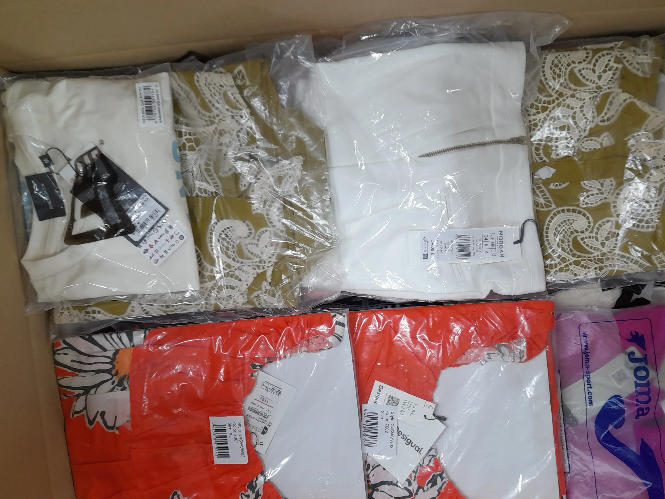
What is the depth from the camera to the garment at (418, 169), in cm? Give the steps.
Edge pixels: (434, 44), (434, 300)
Actual size across the line of sight ~ 26.5 cm
Apparent size = 300 - 44 = 256 px
Focal length ~ 560 px
Distance = focal length * actual size / apparent size = 560 * 26.5 / 256 = 58.0 cm
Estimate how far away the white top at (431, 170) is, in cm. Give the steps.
Edge pixels: (433, 44), (433, 300)
Actual size across the line of sight ~ 26.6 cm
Apparent size = 300 - 44 = 256 px
Distance = focal length * actual size / apparent size = 560 * 26.6 / 256 = 58.2 cm
